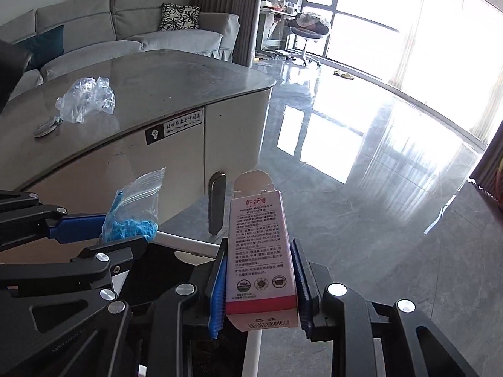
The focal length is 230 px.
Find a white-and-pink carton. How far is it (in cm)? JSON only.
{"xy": [260, 263], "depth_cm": 9.6}
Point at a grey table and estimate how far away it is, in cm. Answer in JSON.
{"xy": [172, 83], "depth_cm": 42.6}
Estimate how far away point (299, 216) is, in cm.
76.6
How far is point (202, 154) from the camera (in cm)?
43.8
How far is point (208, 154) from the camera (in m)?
0.452
